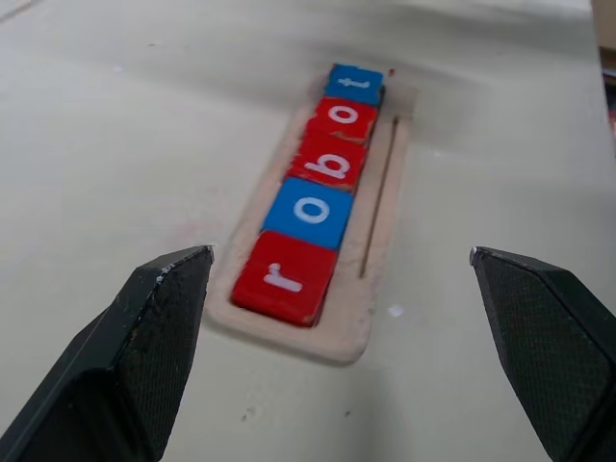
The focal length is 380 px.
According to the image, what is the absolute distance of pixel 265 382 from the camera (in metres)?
0.132

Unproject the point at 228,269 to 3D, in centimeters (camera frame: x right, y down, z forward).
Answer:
(-3.1, 1.4, 15.1)

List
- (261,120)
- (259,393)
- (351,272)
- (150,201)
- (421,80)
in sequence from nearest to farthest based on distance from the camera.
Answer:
(259,393) → (351,272) → (150,201) → (261,120) → (421,80)

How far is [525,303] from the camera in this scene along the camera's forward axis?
0.079 metres

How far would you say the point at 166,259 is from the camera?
8.5 cm

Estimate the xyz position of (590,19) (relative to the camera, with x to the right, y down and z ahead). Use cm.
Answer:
(24.6, -18.5, 32.6)

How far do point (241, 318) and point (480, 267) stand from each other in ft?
0.273

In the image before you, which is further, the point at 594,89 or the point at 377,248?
the point at 594,89

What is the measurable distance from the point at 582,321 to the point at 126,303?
7.9cm

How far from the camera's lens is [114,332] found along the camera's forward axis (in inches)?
2.43

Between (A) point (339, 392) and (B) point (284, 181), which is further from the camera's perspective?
(B) point (284, 181)

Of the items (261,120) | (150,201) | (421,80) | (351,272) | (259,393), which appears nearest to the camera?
(259,393)

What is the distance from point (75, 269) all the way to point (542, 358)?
0.160 m

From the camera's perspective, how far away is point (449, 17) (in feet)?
0.993

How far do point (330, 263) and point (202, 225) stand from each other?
0.197 feet

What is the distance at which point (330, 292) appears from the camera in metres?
0.147

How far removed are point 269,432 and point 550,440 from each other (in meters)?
0.082

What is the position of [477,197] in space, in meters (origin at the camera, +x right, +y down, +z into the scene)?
(0.086, -0.017, 0.191)

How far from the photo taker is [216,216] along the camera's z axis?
0.171 m

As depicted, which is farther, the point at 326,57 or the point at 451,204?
the point at 326,57

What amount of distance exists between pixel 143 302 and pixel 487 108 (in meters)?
0.238

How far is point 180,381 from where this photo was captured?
0.079 metres

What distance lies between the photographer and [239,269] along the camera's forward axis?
0.491ft
